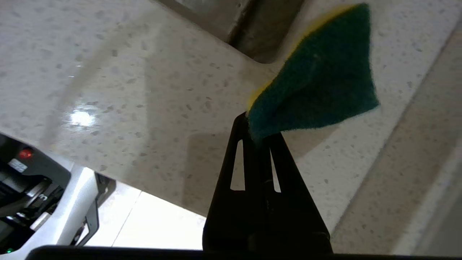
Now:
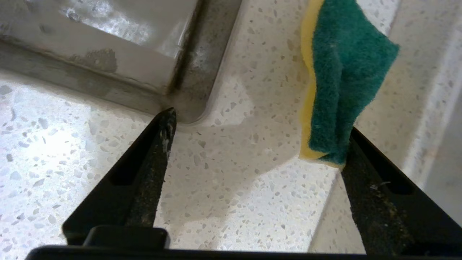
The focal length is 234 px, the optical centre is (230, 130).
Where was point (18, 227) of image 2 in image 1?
[106, 117]
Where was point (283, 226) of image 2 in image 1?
[325, 180]
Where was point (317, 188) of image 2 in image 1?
[363, 151]
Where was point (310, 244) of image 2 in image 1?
[347, 206]
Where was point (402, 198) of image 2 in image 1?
on the gripper
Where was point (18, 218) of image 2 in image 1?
[108, 109]
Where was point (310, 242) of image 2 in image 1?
[347, 204]
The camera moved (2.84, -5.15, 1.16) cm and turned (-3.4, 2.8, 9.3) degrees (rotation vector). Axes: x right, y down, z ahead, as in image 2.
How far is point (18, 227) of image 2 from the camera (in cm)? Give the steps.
Match in image 1: (106, 117)
Lens distortion: small
With the camera's turn undone = (106, 117) rotated by (3.4, -2.8, -9.3) degrees = (89, 124)
Shift in y = 124 - 227 = -103 px
Pixels from centre = 124 - 130 = -6 px
Depth = (focal length * move down - pixels from centre * move ahead) / shift = (234 * (-5.15) - (-6) * 1.16) / (-103) = (-1205.1 - (-6.96)) / (-103) = -1198.14 / (-103) = 11.6 cm
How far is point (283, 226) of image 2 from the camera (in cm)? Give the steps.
Match in image 1: (325, 180)
Lens distortion: small
With the camera's turn undone = (325, 180) rotated by (3.4, -2.8, -9.3) degrees = (317, 150)
Shift in y = 150 - 226 = -76 px
Pixels from centre = 150 - 130 = 20 px
Depth = (focal length * move down - pixels from centre * move ahead) / shift = (234 * (-5.15) - 20 * 1.16) / (-76) = (-1205.1 - 23.2) / (-76) = -1228.3 / (-76) = 16.2 cm
